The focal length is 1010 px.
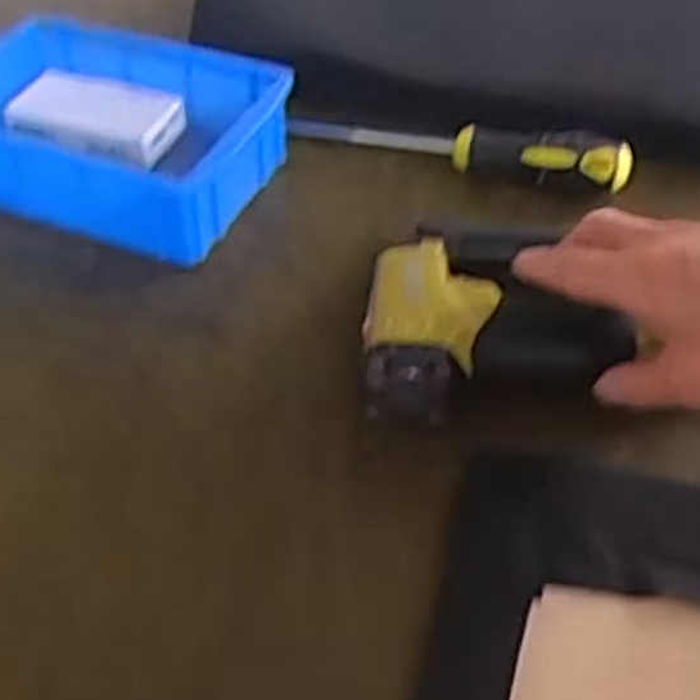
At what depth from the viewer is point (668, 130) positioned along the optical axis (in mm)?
662

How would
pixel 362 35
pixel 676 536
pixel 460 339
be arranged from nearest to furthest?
pixel 676 536, pixel 460 339, pixel 362 35

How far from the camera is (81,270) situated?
584mm

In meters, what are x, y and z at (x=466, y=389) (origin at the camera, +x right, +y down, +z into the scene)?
(0.059, 0.020, 0.511)

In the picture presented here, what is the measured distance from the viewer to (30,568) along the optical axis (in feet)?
1.47

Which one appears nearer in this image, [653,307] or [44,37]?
[653,307]

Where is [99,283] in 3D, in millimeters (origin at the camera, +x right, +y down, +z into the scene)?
(-144, -38, 577)

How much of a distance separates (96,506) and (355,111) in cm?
32.7

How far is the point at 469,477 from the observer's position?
1.577ft

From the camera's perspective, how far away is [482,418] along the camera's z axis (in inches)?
20.09

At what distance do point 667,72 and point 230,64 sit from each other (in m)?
0.30

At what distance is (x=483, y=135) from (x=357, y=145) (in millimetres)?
82

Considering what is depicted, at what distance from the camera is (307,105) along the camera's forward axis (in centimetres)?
66.5

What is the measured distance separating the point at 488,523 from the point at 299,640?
10.2cm

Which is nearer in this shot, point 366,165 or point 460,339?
point 460,339

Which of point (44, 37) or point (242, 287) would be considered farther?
point (44, 37)

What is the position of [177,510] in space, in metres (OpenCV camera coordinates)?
(-0.081, 0.075, 0.471)

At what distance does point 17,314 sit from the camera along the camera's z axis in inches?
21.60

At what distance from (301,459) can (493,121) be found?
0.28 m

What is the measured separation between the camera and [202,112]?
0.65 m

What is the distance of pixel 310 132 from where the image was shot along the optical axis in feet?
2.17

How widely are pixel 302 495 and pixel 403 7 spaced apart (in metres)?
0.44

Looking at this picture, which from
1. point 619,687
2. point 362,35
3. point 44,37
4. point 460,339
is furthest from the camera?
point 362,35
